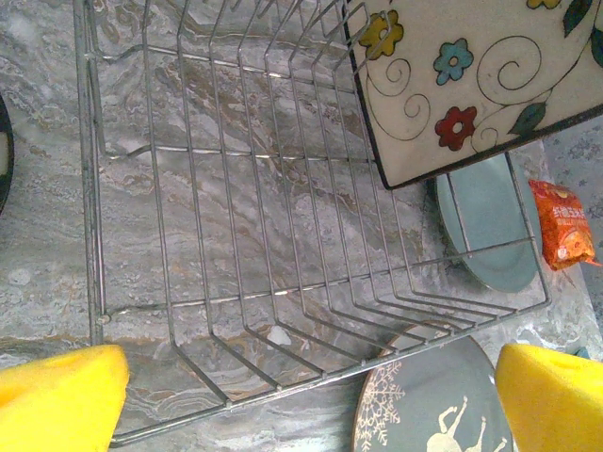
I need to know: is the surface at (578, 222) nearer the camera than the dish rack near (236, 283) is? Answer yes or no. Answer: No.
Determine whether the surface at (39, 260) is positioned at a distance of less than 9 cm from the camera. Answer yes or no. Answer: No.
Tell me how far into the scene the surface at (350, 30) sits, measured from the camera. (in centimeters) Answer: Somewhere near 38.5 cm.
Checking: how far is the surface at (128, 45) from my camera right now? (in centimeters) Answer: About 29.2 cm from the camera.
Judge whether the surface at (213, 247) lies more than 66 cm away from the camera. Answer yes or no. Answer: No.
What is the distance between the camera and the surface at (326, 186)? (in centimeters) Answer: 36.6 cm or so.
